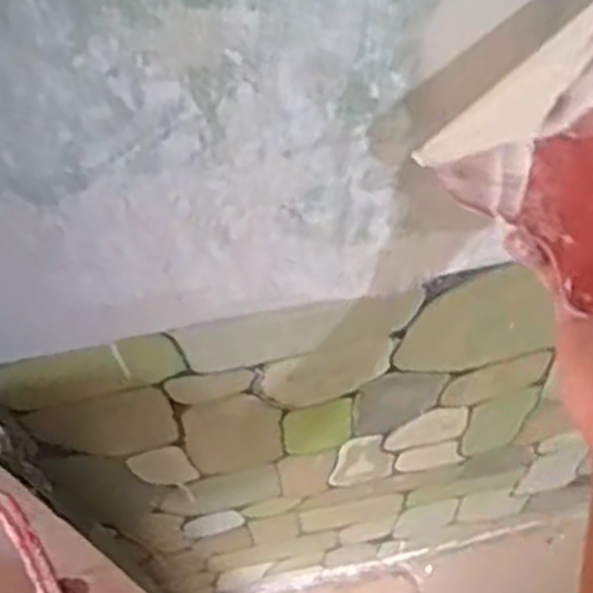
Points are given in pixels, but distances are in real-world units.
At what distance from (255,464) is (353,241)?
0.40 meters

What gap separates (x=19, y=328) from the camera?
58.3 centimetres

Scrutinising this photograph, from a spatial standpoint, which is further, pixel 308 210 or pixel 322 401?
pixel 322 401

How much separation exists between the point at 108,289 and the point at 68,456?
13.31 inches

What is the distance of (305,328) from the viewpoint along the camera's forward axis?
674 mm

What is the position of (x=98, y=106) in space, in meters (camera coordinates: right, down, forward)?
(-0.087, -0.083, 0.421)

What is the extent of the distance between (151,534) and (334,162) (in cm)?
68.6

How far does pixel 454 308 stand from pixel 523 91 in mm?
322

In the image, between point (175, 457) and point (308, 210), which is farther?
point (175, 457)

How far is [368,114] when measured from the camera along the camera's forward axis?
1.551 feet

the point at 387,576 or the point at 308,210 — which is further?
the point at 387,576

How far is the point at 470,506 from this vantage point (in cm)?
130.5

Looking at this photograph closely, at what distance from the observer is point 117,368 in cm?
66.2

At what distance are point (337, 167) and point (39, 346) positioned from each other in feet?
0.77

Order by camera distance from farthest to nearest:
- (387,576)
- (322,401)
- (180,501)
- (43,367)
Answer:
(387,576), (180,501), (322,401), (43,367)

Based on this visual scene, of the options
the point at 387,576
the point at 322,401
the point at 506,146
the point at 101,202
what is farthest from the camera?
the point at 387,576

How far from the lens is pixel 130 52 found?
0.40 m

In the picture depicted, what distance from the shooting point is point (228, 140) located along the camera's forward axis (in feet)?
1.51

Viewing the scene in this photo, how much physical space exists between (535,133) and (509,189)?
26 millimetres

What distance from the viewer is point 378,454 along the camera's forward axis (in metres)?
0.99

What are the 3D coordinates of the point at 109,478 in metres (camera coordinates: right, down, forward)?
(-0.186, 0.181, 0.921)

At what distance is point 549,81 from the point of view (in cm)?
40.1

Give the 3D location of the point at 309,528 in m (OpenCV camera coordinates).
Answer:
(0.017, 0.301, 1.194)
